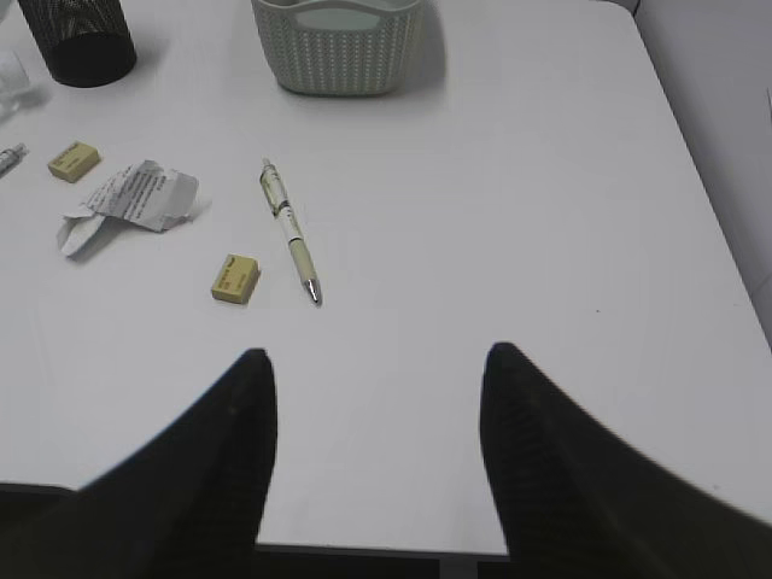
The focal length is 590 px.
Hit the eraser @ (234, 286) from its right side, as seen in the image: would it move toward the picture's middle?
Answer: no
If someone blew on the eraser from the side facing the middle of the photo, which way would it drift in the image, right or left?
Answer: left
